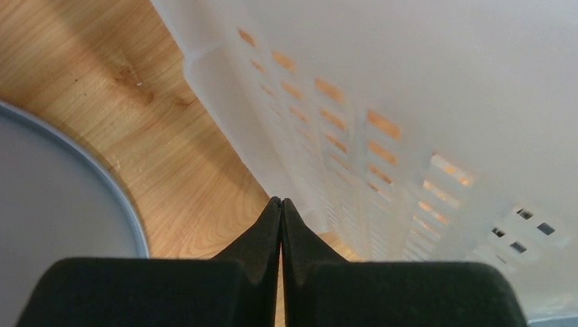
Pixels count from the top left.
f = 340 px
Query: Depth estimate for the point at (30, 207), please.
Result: Its depth is about 20.0cm.
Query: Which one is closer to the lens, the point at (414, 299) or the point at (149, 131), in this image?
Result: The point at (414, 299) is closest.
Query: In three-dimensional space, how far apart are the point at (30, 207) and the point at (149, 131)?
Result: roughly 8.4cm
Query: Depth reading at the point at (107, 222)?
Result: The depth is 21.5cm.
